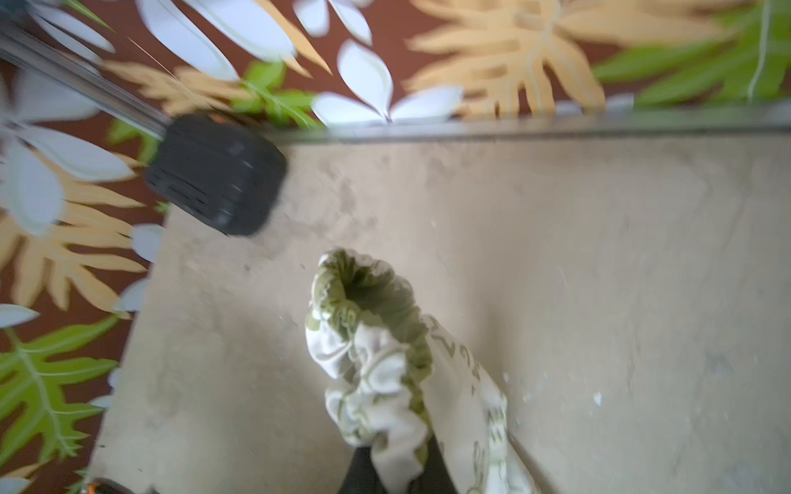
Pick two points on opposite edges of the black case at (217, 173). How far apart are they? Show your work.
Physical span: about 13.8 cm
Edges: (196, 217), (242, 123)
Apparent span = sqrt((242 - 196)^2 + (217 - 123)^2) = 105 px
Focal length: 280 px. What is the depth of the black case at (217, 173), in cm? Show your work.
Depth = focal length * physical span / apparent span = 280 * 13.8 / 105 = 36.8 cm
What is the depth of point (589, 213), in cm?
26.3
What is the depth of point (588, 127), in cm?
28.7
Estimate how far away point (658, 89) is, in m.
0.26
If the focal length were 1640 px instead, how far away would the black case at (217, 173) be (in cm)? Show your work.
Depth = focal length * physical span / apparent span = 1640 * 13.8 / 105 = 215.5 cm
